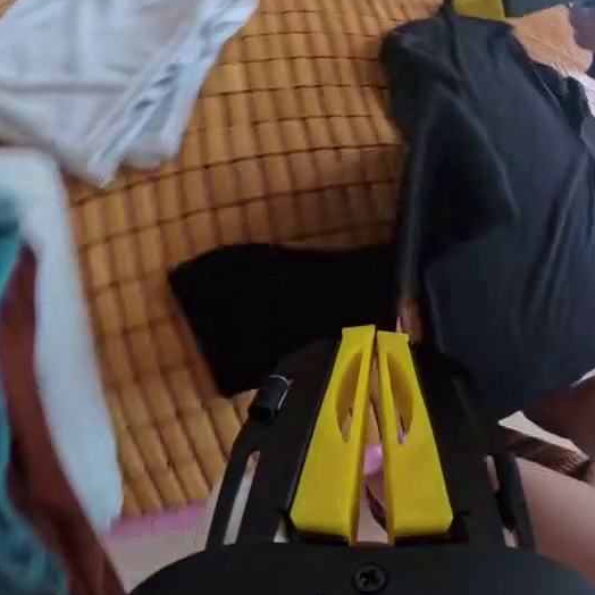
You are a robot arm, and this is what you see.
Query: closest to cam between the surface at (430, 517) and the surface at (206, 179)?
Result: the surface at (430, 517)
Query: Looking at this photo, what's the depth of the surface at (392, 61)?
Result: approx. 31.3 cm
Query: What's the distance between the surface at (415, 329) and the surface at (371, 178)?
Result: approx. 16.5 cm
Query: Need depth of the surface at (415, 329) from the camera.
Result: approx. 31.2 cm
